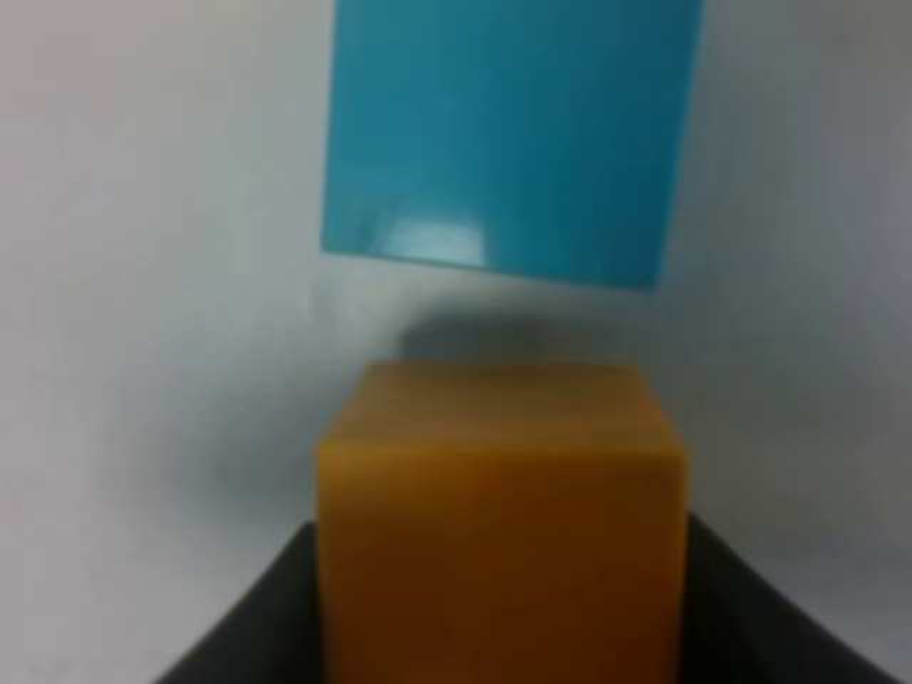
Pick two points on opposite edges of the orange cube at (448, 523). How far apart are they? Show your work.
Actual size ~ 4.3 cm
Edge pixels: (319, 523), (686, 523)
Size in the image = 686 - 319 = 367 px
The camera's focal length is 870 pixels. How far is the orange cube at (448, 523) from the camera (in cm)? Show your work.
Depth = focal length * actual size / size in the image = 870 * 4.3 / 367 = 10.2 cm
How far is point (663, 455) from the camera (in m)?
0.099
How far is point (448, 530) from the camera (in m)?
0.103
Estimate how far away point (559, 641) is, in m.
0.106
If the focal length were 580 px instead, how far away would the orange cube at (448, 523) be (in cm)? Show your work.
Depth = focal length * actual size / size in the image = 580 * 4.3 / 367 = 6.8 cm
